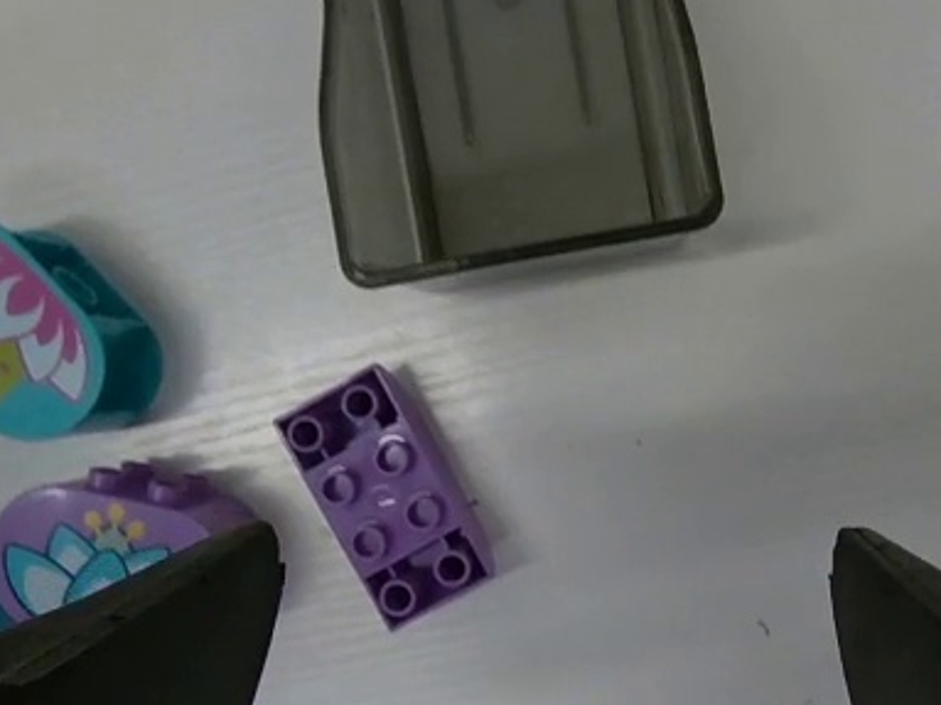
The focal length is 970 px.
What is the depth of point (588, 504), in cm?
26.5
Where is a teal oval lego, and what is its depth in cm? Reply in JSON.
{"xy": [8, 315], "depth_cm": 23.5}
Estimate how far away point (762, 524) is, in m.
0.263
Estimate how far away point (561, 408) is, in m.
0.263
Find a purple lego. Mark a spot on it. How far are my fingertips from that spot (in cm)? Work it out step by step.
Where the fingertips would meet: pixel (551, 549), depth ≈ 14.9 cm
Purple lego: pixel (367, 455), depth ≈ 24.7 cm
Forward = object depth - fingertip depth = 24.7 - 14.9 = 9.8 cm
Right of the fingertips ≈ -5.1 cm
Down from the fingertips ≈ -1.1 cm
Total distance = sqrt(forward^2 + right^2 + down^2) = sqrt(9.8^2 + (-5.1)^2 + (-1.1)^2) = 11.1 cm
